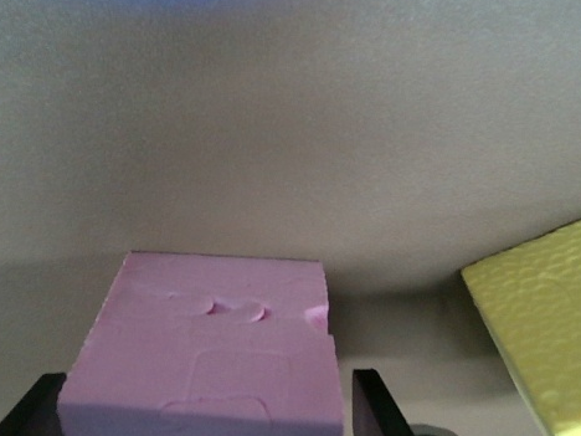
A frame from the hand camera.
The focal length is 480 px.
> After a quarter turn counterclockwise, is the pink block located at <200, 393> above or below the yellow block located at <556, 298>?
below
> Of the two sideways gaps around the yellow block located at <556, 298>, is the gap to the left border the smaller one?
no
